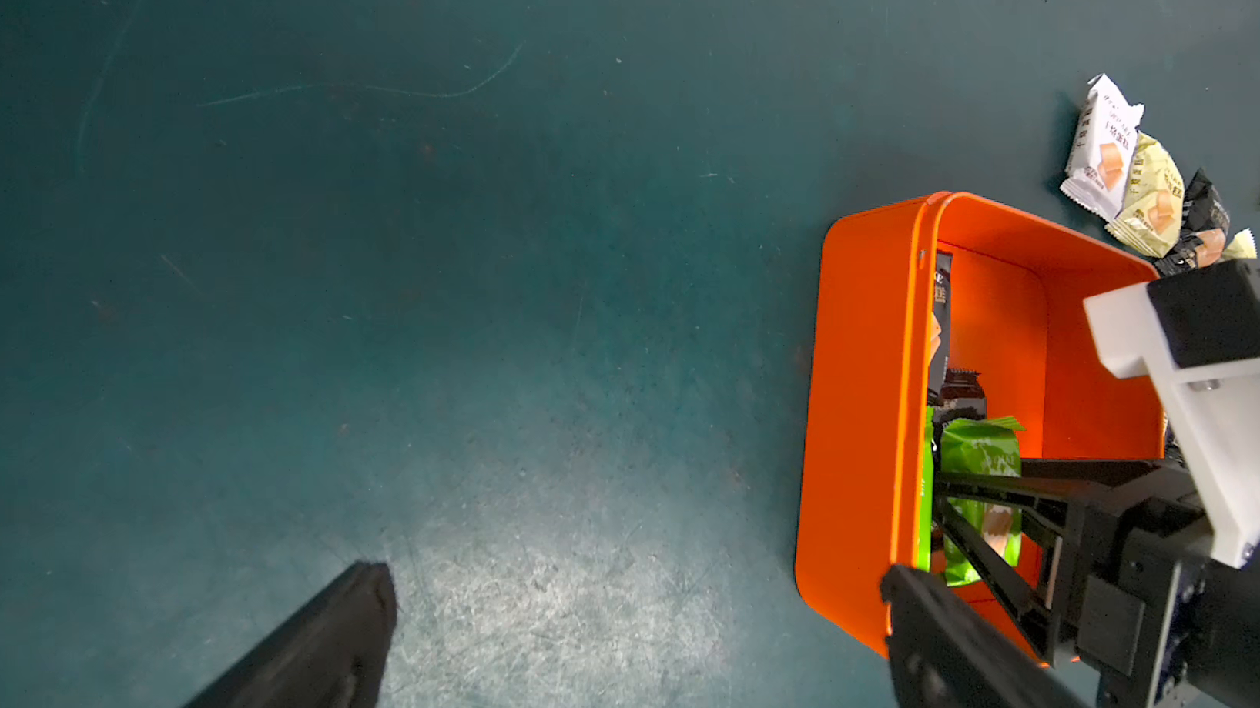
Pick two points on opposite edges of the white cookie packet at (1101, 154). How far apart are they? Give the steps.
Actual size: about 8.0 cm
Endpoints: (1087, 209), (1119, 91)
Size in the image = sqrt((1119 - 1087)^2 + (209 - 91)^2) = 122 px
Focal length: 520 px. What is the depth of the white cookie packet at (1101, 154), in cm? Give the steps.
Depth = focal length * actual size / size in the image = 520 * 8.0 / 122 = 34.1 cm
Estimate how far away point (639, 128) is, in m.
0.22
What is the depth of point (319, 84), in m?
0.17
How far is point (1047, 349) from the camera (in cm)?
31.2
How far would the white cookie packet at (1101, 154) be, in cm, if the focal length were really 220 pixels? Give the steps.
Depth = focal length * actual size / size in the image = 220 * 8.0 / 122 = 14.4 cm
